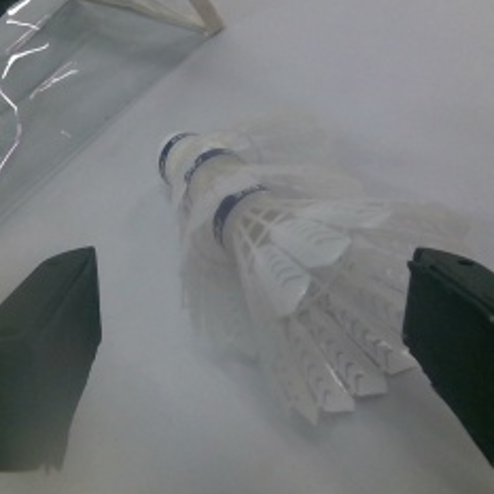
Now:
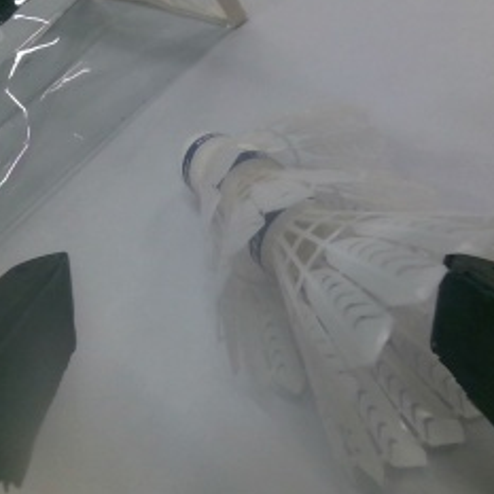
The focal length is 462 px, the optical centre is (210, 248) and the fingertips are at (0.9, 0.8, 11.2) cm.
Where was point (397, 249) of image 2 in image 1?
[320, 226]
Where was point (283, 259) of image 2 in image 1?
[239, 240]
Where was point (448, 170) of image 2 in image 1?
[388, 168]
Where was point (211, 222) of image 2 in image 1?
[182, 211]
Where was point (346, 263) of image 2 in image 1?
[284, 240]
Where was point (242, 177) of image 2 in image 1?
[209, 171]
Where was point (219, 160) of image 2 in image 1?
[190, 155]
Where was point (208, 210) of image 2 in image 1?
[176, 199]
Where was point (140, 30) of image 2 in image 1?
[126, 35]
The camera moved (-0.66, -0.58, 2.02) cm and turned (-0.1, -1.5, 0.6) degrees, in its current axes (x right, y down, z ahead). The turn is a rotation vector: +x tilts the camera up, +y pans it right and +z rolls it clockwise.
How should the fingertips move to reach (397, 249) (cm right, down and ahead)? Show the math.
Match in image 1: (320, 226)
Lens distortion: small
Corrected for the turn = (320, 226) rotated by (0.1, 1.5, -0.6) degrees = (333, 224)
Shift in x = 333 − 397 = -64 px
Pixels from centre = 333 − 210 = 123 px
Depth = (focal length × move right − pixels from centre × move ahead) / shift = (462 × (-0.66) − 123 × 2.02) / (-64) = (-304.92 − 248.46) / (-64) = -553.38 / (-64) = 8.6 cm
Right of the camera = (x − centre x) × depth / focal length = (397 − 210) × 8.6 / 462 = 3.5 cm
Down from the camera = (y − centre y) × depth / focal length = (249 − 248) × 8.6 / 462 = 0.0 cm
Offset = (right, down, depth) − fingertips = (3.5, 0.0, 8.6) − (0.9, 0.8, 11.2) = (2.6, -0.8, -2.6) cm
Would the fingertips close on that exact spot? maybe
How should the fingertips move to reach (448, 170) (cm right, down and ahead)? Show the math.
Match in image 1: (388, 168)
Lens distortion: small
Corrected for the turn = (388, 168) rotated by (0.1, 1.5, -0.6) degrees = (401, 164)
Shift in x = 401 − 448 = -47 px
Pixels from centre = 401 − 210 = 191 px
Depth = (focal length × move right − pixels from centre × move ahead) / shift = (462 × (-0.66) − 191 × 2.02) / (-47) = (-304.92 − 385.82) / (-47) = -690.74 / (-47) = 14.7 cm
Right of the camera = (x − centre x) × depth / focal length = (448 − 210) × 14.7 / 462 = 7.6 cm
Down from the camera = (y − centre y) × depth / focal length = (170 − 248) × 14.7 / 462 = -2.5 cm
Offset = (right, down, depth) − fingertips = (7.6, -2.5, 14.7) − (0.9, 0.8, 11.2) = (6.7, -3.3, 3.5) cm
Would the fingertips close on that exact spot? no
